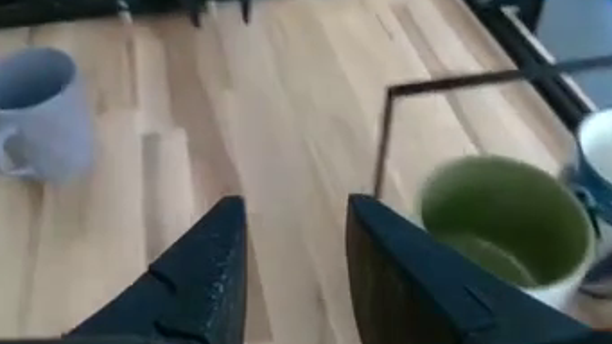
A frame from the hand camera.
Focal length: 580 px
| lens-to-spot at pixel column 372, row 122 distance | 58.2 cm |
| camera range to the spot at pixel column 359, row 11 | 70.8 cm |
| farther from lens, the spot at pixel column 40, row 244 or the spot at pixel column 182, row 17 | The spot at pixel column 182, row 17 |
